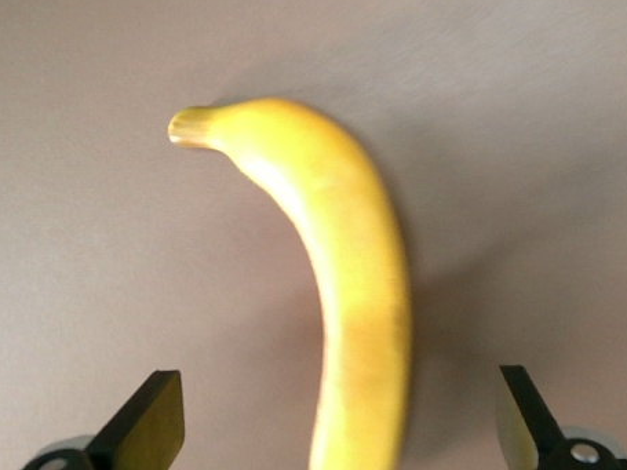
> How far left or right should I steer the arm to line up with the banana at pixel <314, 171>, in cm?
For the fingers to line up with the banana at pixel <314, 171>, the hand should shift 1.3 cm left.
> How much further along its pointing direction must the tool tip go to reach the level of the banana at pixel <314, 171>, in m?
To be level with the banana at pixel <314, 171>, the gripper must still advance 0.045 m.
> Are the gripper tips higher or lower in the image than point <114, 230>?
The gripper tips are lower in the image.
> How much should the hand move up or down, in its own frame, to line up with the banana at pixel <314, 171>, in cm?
The TCP, moving up or down in the gripper's own frame to center on the banana at pixel <314, 171>, needs to go 6.1 cm up.
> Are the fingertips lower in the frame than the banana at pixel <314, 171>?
Yes.
